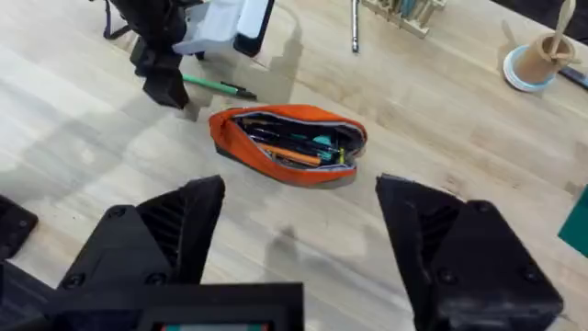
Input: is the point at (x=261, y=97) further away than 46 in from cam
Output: No
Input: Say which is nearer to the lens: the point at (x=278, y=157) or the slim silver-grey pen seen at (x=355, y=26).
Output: The point at (x=278, y=157)
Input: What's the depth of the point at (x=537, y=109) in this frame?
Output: 22.2 in
